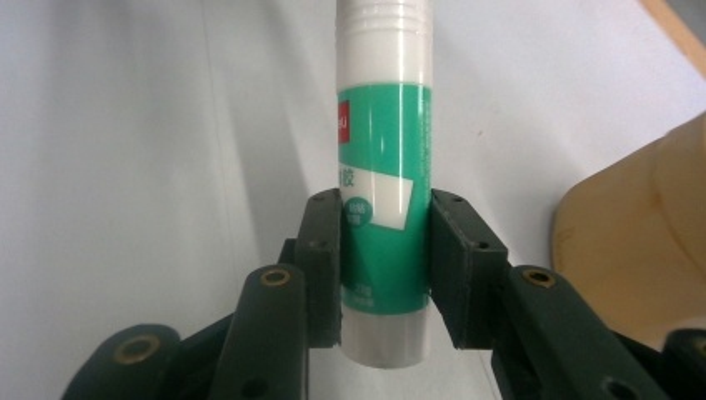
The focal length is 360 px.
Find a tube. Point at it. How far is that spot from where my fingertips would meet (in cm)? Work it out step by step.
Where the fingertips would meet: at (381, 220), depth ≈ 11.2 cm
Tube: at (383, 27), depth ≈ 8.3 cm
Forward = object depth - fingertip depth = 8.3 - 11.2 = -2.9 cm
Right of the fingertips ≈ -0.2 cm
Down from the fingertips ≈ -4.6 cm
Distance = sqrt(forward^2 + right^2 + down^2) = sqrt((-2.9)^2 + (-0.2)^2 + (-4.6)^2) = 5.4 cm
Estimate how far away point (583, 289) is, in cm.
15.8
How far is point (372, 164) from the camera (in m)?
0.086
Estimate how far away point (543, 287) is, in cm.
6.7
